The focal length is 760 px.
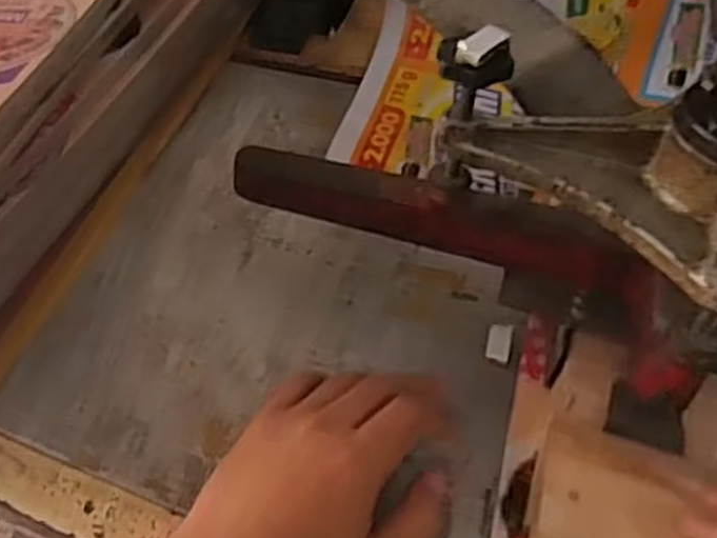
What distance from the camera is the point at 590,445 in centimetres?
44.5

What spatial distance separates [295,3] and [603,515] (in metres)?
0.500

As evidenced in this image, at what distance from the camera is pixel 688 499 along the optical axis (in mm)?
424

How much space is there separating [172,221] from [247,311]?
0.098 m

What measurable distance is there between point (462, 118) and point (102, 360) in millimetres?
259

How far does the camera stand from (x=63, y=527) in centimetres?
41.7

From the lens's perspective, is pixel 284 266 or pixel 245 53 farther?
pixel 245 53

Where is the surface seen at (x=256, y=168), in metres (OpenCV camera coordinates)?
(-0.066, -0.064, 0.494)

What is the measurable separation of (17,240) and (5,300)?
0.042 metres

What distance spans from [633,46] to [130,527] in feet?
1.715

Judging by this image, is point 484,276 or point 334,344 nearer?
point 334,344

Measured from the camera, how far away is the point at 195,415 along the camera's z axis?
46.3 centimetres

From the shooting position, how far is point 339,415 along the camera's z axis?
0.407m

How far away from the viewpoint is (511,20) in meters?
0.504

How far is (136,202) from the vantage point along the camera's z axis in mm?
562

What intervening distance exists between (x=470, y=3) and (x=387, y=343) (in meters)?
0.221

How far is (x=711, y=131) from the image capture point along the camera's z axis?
1.261ft

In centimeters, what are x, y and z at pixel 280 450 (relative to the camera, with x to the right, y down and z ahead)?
(-4.0, 8.8, 39.1)

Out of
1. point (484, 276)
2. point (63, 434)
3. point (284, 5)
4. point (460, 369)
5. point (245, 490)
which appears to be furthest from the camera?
point (284, 5)

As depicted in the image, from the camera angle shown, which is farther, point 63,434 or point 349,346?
point 349,346

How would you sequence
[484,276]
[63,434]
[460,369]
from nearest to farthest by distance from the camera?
1. [63,434]
2. [460,369]
3. [484,276]

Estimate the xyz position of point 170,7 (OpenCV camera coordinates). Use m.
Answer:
(-0.152, -0.216, 0.601)

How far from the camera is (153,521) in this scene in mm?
423
